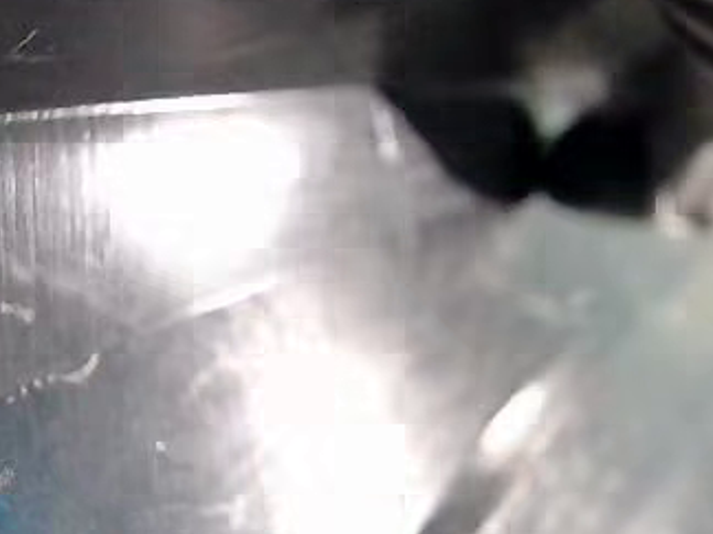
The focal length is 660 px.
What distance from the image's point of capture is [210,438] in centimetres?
7.3

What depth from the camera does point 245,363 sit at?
0.076 metres

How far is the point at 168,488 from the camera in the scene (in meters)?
0.070

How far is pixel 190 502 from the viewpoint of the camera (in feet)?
0.234

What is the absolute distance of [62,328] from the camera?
6.4 centimetres

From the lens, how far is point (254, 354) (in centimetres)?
7.7

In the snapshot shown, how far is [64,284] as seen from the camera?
0.210ft

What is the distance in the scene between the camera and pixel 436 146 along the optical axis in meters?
0.095
